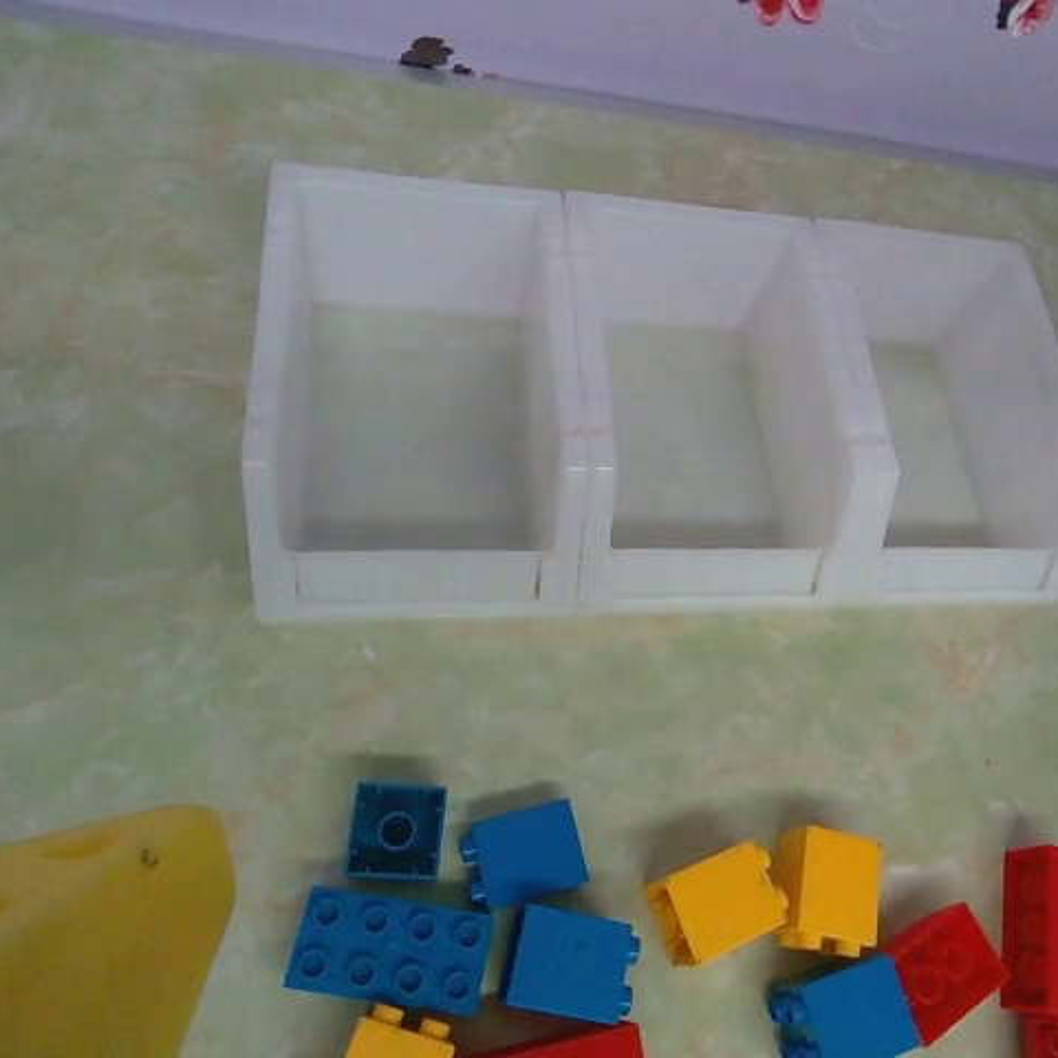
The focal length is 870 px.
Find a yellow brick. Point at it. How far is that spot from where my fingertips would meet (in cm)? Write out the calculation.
Where the fingertips would meet: pixel (657, 799), depth ≈ 9.5 cm
Yellow brick: pixel (724, 902), depth ≈ 31.6 cm
Ahead = object depth - fingertip depth = 31.6 - 9.5 = 22.1 cm
Right of the fingertips ≈ 2.7 cm
Down from the fingertips ≈ 10.7 cm
Straight-line distance = √(ahead² + right² + down²) = √(22.1² + 2.7² + 10.7²) = 24.7 cm
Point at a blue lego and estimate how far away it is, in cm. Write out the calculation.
Pixel: (571, 957)
Opposite edges: (509, 952), (626, 975)
Size in pixels = √((626 - 509)² + (975 - 952)²) = 119 px
Actual size ≈ 4.1 cm
Depth = focal length · actual size / size in pixels = 870 · 4.1 / 119 = 30.0 cm
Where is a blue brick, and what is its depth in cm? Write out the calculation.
Pixel: (366, 946)
Opposite edges: (299, 936), (483, 966)
Size in pixels = √((483 - 299)² + (966 - 936)²) = 186 px
Actual size ≈ 6.3 cm
Depth = focal length · actual size / size in pixels = 870 · 6.3 / 186 = 29.5 cm
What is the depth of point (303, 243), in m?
0.364
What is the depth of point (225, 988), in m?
0.293
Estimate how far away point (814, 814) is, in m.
0.371
